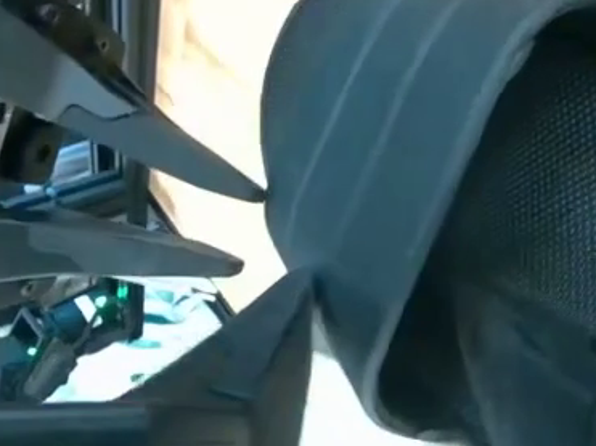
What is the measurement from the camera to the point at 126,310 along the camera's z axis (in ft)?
1.920

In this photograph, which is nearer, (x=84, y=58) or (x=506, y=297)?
(x=506, y=297)

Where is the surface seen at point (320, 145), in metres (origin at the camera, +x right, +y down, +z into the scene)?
(0.005, -0.018, 0.117)

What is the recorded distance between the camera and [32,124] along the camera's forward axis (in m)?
0.157

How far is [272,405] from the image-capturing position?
0.220 ft

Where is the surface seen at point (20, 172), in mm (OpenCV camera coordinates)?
(-79, -15, 157)

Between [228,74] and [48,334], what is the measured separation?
0.405m

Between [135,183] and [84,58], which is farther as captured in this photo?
[135,183]

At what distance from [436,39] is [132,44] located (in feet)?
0.910

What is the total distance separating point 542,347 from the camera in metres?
0.070

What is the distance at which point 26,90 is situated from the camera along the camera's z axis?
13.8cm

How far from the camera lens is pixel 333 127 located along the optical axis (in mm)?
114

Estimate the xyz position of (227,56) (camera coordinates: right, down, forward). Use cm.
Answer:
(-3.6, -8.6, 27.1)

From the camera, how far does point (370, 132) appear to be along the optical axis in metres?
0.103

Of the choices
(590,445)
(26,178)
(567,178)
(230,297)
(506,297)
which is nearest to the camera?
(590,445)

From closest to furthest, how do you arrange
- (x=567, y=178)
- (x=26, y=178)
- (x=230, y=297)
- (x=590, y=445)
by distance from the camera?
1. (x=590, y=445)
2. (x=567, y=178)
3. (x=26, y=178)
4. (x=230, y=297)

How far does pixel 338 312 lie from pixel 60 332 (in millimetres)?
532

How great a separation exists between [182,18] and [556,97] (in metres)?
0.229

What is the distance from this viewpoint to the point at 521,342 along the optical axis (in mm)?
74

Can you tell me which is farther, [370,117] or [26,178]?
[26,178]

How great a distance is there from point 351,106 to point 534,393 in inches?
2.57

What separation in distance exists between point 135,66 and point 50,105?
0.708ft

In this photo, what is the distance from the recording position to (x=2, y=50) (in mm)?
133
